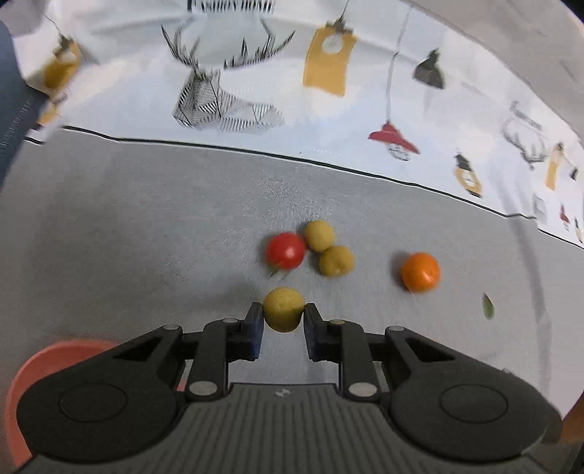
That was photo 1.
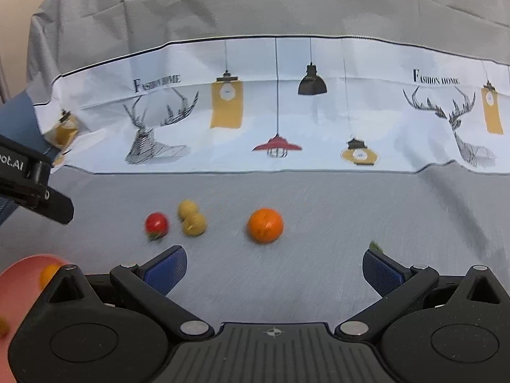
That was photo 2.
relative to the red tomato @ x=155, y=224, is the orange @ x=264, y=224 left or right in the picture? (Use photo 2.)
right
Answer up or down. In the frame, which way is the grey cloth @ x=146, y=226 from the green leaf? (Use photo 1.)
up
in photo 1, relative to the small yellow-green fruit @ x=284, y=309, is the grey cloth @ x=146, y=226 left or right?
left
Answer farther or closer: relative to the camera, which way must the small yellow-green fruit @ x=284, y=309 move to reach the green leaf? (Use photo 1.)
farther
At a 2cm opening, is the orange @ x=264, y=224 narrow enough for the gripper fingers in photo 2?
no
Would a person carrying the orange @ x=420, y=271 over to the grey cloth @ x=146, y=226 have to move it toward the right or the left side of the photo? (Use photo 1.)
left
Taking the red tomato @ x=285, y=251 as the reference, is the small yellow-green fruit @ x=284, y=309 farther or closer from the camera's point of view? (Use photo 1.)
closer
